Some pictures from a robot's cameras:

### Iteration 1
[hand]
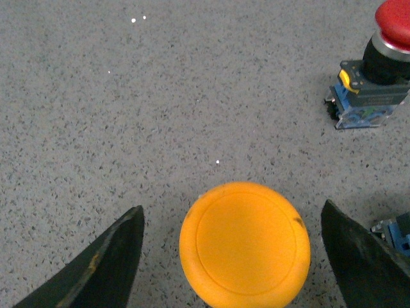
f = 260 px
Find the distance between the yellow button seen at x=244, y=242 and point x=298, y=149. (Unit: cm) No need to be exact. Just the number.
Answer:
12
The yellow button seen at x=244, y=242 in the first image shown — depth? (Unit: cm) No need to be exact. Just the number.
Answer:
7

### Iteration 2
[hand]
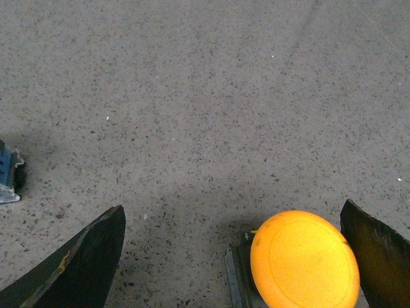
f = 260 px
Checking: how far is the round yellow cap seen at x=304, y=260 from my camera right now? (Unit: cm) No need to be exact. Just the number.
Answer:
8
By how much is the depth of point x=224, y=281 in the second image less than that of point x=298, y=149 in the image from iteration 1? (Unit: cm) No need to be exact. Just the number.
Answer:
3

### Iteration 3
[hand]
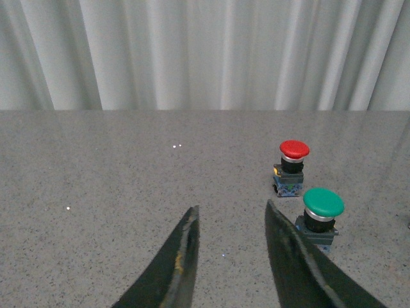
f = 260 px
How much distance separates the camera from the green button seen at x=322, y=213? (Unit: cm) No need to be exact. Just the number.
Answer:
24
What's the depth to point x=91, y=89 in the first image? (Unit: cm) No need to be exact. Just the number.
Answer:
21
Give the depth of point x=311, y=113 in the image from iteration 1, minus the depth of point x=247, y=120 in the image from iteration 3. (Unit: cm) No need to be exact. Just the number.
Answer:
-41
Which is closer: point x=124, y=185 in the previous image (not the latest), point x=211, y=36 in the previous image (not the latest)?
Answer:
point x=124, y=185 in the previous image (not the latest)
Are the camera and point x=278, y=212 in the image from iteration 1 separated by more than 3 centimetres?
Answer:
yes
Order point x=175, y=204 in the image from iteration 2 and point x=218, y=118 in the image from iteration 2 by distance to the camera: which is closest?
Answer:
point x=175, y=204 in the image from iteration 2
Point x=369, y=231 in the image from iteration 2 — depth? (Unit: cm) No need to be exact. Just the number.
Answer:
8
